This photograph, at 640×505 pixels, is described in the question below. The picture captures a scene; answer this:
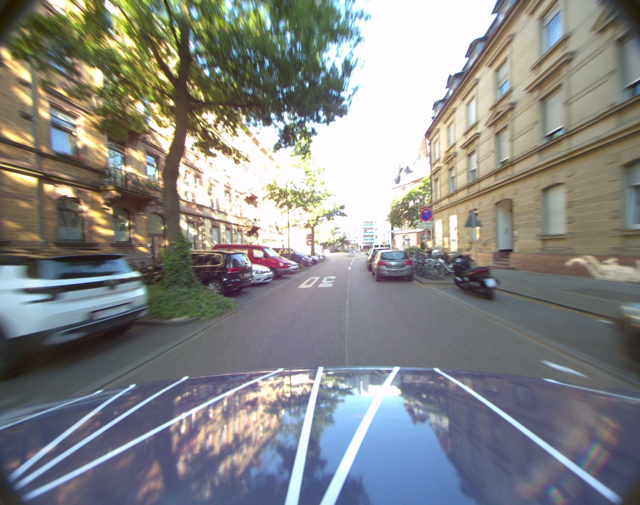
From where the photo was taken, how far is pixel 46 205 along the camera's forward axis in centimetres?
874

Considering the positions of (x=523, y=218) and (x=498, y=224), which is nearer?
(x=523, y=218)

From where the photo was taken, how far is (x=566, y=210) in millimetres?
8608

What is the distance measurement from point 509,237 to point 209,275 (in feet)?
50.7

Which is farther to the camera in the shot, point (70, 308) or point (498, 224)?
point (498, 224)

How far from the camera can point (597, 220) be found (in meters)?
7.60

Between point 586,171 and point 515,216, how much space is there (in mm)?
3481

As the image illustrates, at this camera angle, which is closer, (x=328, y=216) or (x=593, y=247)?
(x=593, y=247)

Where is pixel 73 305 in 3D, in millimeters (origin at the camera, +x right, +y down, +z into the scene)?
(-3423, 694, 3104)

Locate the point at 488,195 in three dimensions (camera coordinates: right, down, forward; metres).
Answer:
(9.91, -3.52, 13.33)

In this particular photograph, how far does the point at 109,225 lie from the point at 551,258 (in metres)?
20.0

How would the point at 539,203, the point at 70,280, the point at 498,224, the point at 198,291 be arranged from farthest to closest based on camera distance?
1. the point at 498,224
2. the point at 539,203
3. the point at 198,291
4. the point at 70,280

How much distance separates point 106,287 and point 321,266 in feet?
65.5

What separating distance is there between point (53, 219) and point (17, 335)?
31.7 ft

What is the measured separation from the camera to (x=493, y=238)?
12.9 m

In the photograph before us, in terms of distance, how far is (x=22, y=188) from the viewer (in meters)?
8.00

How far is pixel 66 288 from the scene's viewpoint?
3.17 meters

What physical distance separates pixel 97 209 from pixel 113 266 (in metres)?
10.0

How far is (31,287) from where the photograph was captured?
9.46 feet

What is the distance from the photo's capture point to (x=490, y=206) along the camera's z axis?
43.0 feet

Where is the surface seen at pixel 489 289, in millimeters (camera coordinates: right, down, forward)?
(4385, 893, 5875)

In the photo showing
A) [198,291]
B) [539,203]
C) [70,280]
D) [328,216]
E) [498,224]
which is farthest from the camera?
[328,216]

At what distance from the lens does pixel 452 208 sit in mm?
17716
